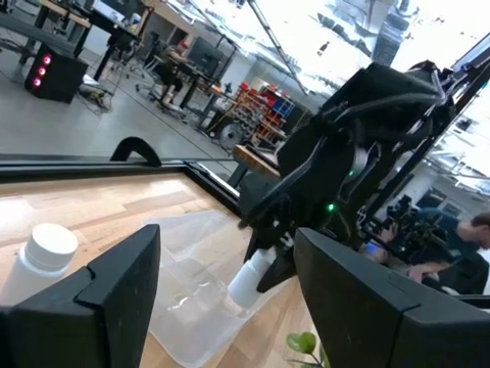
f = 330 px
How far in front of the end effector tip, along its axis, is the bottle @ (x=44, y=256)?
11.8 cm
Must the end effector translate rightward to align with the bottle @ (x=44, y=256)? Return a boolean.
false
